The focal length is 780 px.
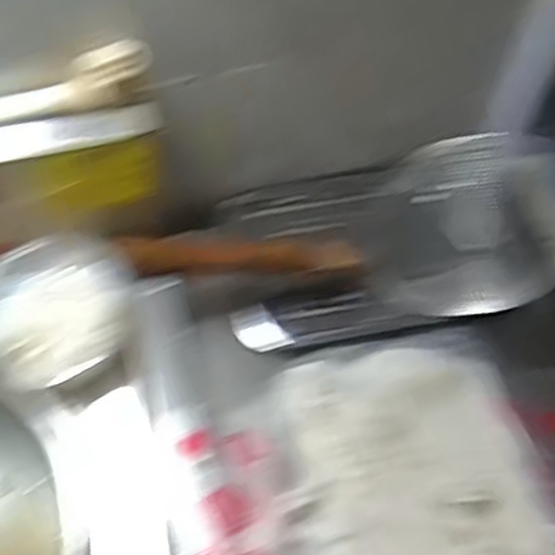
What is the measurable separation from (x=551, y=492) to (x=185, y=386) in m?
0.34

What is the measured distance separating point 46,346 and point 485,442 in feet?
1.37

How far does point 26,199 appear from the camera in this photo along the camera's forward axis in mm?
688

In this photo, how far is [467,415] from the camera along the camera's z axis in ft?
2.50

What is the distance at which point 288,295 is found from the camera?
827 millimetres

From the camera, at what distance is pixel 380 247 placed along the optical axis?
819mm

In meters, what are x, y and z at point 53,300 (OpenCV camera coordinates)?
(-0.200, 0.021, 0.682)

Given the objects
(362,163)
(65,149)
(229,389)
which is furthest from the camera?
(362,163)

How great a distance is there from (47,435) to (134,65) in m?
0.33

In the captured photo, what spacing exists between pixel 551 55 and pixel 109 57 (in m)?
0.42

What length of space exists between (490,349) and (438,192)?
19.2cm

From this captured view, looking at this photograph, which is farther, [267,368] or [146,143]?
[267,368]

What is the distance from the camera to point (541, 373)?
80.1 cm

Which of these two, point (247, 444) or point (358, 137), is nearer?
point (247, 444)

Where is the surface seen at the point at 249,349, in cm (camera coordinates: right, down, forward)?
(-2.9, 7.4, 79.8)

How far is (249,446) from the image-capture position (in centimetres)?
69.6

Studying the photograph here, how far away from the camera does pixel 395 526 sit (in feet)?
2.27

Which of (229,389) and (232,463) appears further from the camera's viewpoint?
(229,389)

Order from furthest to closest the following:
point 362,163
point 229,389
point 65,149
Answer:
point 362,163
point 229,389
point 65,149

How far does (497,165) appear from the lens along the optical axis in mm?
840

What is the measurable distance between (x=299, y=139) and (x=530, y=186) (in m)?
0.24

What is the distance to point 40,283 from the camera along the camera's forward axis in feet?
2.26

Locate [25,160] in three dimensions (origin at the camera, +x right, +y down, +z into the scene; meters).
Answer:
(-0.216, -0.099, 0.664)
